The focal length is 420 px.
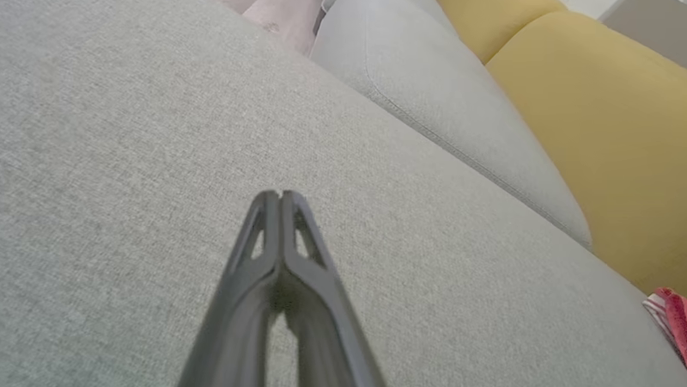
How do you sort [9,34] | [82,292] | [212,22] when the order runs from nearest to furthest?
[82,292] → [9,34] → [212,22]

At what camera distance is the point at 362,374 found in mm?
63

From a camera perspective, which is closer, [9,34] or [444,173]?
[9,34]

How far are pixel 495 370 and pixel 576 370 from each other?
93 mm

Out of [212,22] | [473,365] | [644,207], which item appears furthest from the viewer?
[644,207]

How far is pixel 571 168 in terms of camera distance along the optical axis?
3.372 ft

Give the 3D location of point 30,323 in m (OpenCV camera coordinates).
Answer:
(-0.100, 0.043, 0.122)

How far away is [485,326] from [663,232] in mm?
693

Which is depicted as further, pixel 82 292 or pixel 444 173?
pixel 444 173

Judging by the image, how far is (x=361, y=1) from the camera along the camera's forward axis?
1.149 meters

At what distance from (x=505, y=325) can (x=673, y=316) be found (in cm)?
34.4

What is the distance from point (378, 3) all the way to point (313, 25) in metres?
0.798

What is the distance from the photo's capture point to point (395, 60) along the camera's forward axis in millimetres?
758

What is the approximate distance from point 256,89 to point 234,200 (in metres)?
0.118

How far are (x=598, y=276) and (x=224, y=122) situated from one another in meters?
0.447

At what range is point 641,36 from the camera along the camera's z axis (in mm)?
1544

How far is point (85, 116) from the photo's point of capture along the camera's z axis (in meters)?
0.180

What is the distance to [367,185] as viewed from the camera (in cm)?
29.7

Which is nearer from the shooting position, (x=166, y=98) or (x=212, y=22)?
(x=166, y=98)

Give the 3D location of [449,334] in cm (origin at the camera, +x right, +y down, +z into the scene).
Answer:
(5.8, 7.8, 24.8)

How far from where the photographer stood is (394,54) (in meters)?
0.778

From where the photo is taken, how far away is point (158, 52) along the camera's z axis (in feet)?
0.819

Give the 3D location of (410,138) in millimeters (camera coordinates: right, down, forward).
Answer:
(66, -55, 434)
